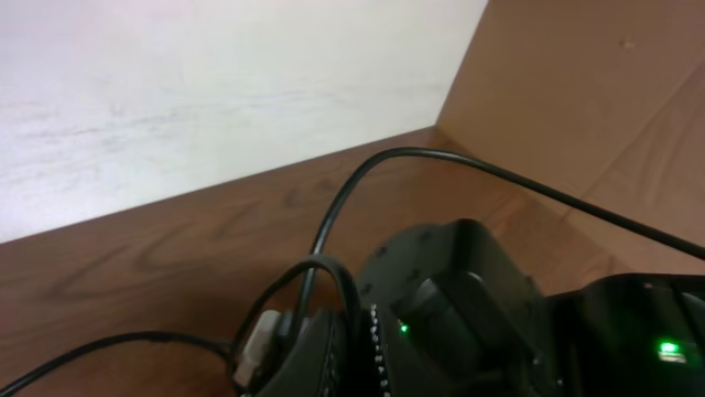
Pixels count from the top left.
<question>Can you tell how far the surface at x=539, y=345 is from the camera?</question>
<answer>About 14.8 cm</answer>
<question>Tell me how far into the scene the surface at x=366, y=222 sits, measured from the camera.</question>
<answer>About 64.3 cm</answer>
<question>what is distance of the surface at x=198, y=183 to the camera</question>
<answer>About 58.1 cm</answer>
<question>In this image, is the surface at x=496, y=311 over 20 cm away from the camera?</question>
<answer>Nope</answer>
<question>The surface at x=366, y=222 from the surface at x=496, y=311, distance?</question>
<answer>About 50.9 cm</answer>
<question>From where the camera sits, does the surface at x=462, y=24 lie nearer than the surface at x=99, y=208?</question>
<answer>Nope</answer>
